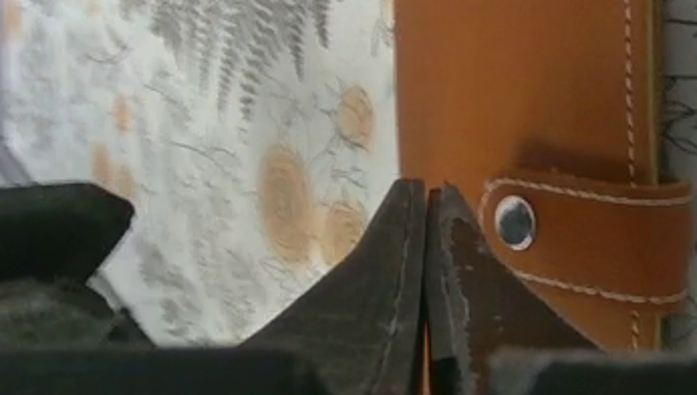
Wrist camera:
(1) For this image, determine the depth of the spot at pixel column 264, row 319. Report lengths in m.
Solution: Roughly 0.320 m.
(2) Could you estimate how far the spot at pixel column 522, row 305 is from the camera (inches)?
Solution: The depth is 3.6 in.
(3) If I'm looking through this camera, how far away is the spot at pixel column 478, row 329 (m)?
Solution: I'd estimate 0.084 m.
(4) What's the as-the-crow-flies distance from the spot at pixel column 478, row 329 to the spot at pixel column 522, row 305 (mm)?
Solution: Somewhere around 9 mm.
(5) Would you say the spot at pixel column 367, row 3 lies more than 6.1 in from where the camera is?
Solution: Yes.
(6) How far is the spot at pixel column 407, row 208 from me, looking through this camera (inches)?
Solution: 5.0 in.
